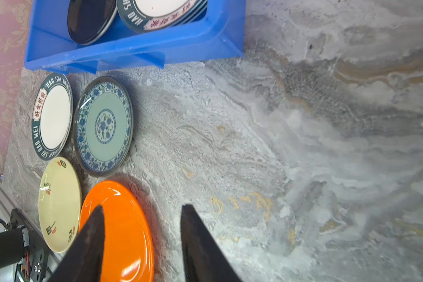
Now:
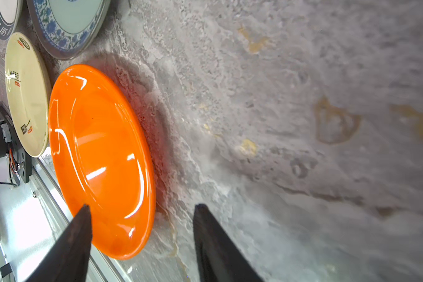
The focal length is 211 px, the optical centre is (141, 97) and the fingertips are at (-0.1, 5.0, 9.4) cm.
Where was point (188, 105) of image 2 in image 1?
[167, 202]
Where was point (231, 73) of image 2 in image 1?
[182, 185]
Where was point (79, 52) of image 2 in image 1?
[108, 172]
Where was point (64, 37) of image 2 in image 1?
[96, 163]
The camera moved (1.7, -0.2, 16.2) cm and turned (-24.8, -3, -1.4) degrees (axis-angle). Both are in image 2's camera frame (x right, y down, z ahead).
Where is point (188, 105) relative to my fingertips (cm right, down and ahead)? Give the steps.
In image 1: (167, 202)
Lens distortion: small
With the camera's turn undone = (167, 202) rotated by (24.8, 3, 1.4) degrees = (174, 104)
Shift in x = 174 - 188 = -14 px
Pixels from centre = 174 - 141 = 33 px
Depth = (focal length * move right - pixels from centre * move ahead) / shift = (211 * 1.7 - 33 * 16.2) / (-14) = (358.7 - 534.6) / (-14) = -175.9 / (-14) = 12.6 cm
Right of the camera = (x - centre x) * depth / focal length = (188 - 141) * 12.6 / 211 = 2.8 cm
Down from the camera = (y - centre y) * depth / focal length = (105 - 97) * 12.6 / 211 = 0.5 cm
From the fingertips = (right, down, depth) - fingertips = (2.8, 0.5, 12.6) - (-0.1, 5.0, 9.4) = (2.9, -4.5, 3.2) cm
Between the fingers? no
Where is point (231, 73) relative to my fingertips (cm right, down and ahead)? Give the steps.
In image 1: (182, 185)
Lens distortion: small
With the camera's turn undone = (182, 185) rotated by (24.8, 3, 1.4) degrees = (189, 90)
Shift in x = 189 - 231 = -42 px
Pixels from centre = 189 - 141 = 48 px
Depth = (focal length * move right - pixels from centre * move ahead) / shift = (211 * 1.7 - 48 * 16.2) / (-42) = (358.7 - 777.6) / (-42) = -418.9 / (-42) = 10.0 cm
Right of the camera = (x - centre x) * depth / focal length = (231 - 141) * 10.0 / 211 = 4.3 cm
Down from the camera = (y - centre y) * depth / focal length = (73 - 97) * 10.0 / 211 = -1.1 cm
From the fingertips = (right, down, depth) - fingertips = (4.3, -1.1, 10.0) - (-0.1, 5.0, 9.4) = (4.4, -6.1, 0.6) cm
Between the fingers? no
